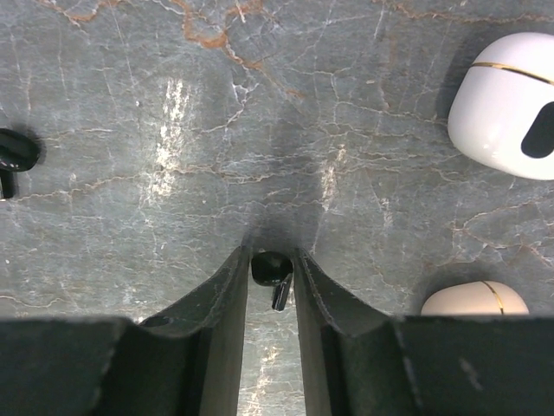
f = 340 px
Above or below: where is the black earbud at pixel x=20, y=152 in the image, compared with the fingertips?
above
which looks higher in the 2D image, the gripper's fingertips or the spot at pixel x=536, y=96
the spot at pixel x=536, y=96
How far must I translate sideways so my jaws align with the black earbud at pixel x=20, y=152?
left: 9.7 centimeters
